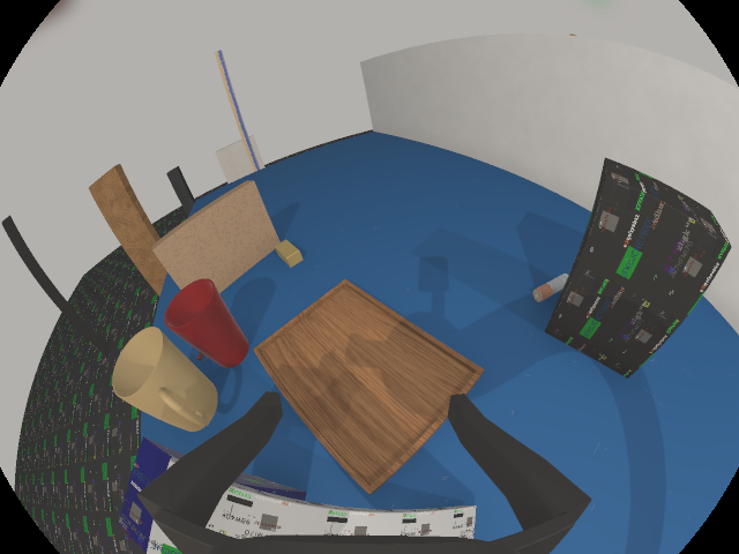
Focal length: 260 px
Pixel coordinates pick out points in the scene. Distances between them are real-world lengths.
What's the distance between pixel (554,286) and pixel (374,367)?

~25.4 cm.

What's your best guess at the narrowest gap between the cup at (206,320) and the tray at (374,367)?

~1.5 cm.

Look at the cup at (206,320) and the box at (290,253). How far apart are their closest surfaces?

~14.4 cm.

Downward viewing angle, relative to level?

~42°.

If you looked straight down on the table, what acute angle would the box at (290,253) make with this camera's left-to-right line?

~50°.

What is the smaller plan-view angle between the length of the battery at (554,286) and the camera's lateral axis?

~17°.

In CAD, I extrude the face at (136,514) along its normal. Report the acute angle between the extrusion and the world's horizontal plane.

~90°.

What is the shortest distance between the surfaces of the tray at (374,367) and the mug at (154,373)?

~7.5 cm.

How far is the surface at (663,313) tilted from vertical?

~0°.

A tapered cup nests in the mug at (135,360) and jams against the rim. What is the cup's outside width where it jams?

~9.0 cm.

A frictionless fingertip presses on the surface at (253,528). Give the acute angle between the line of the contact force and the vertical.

~46°.

